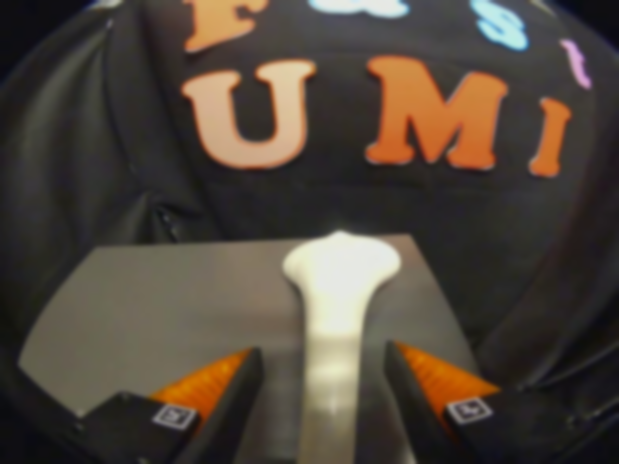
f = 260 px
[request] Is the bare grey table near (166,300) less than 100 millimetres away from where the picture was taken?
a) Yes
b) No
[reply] b
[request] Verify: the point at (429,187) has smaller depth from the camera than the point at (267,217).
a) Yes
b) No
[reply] a
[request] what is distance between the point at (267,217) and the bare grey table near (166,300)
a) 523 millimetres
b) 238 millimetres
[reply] a
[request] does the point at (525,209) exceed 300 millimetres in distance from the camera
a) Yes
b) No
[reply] a
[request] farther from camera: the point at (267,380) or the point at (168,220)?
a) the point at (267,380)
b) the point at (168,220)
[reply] b
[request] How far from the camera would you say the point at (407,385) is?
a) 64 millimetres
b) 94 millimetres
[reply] b
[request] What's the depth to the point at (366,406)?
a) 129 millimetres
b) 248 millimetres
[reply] a
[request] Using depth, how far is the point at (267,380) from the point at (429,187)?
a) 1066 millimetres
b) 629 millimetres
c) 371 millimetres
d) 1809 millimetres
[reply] b
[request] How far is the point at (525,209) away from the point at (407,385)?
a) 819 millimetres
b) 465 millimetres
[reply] a
